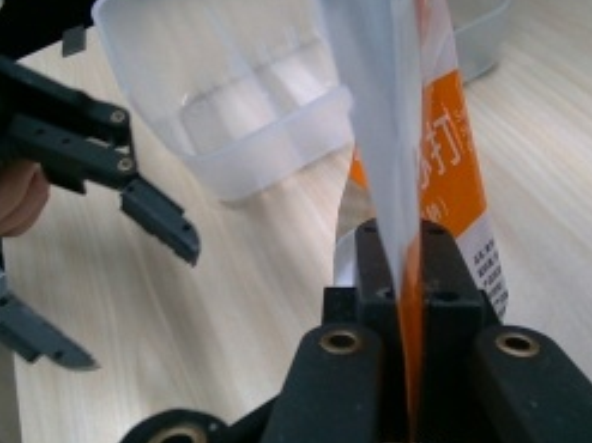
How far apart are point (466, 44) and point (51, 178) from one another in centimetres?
23.7

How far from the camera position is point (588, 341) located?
0.22 meters

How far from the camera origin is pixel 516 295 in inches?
9.58

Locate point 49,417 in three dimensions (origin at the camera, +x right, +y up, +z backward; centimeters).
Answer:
(-12.4, -10.0, -27.7)

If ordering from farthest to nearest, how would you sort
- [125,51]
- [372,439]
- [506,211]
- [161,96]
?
1. [161,96]
2. [125,51]
3. [506,211]
4. [372,439]

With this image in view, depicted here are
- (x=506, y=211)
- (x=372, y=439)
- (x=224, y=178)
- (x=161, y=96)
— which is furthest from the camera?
(x=161, y=96)

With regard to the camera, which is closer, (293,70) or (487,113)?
(487,113)

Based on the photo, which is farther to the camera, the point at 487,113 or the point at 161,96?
the point at 161,96

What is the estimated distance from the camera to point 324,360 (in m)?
0.07

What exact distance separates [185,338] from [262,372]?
0.163 ft

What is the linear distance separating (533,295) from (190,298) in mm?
181

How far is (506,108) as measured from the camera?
0.32 m

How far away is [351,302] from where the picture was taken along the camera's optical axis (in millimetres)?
87

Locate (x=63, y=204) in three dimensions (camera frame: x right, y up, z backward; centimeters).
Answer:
(-16.0, 1.2, -37.7)

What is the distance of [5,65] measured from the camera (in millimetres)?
218

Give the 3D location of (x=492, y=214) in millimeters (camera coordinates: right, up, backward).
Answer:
(107, 4, -274)

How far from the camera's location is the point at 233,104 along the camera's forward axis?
1.287ft

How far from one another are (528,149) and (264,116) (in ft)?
0.59

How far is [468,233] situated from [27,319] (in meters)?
0.15

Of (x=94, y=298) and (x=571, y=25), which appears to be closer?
(x=94, y=298)

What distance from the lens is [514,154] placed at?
29.4 cm

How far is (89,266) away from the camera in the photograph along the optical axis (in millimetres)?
334

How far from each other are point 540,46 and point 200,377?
304 mm
